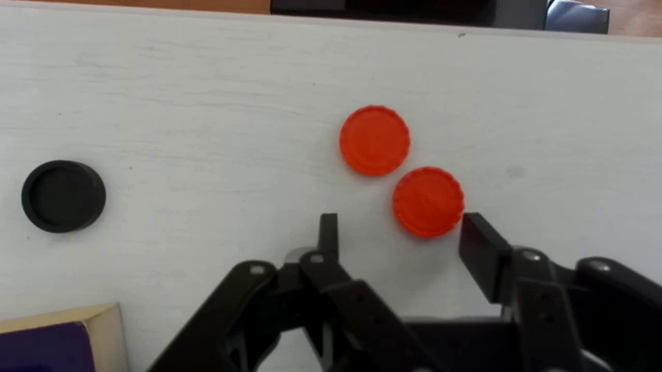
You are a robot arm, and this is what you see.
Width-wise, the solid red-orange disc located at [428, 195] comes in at 3.1 cm.
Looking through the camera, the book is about 13.8 cm away.
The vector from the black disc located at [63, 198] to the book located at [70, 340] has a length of 6.0 cm.
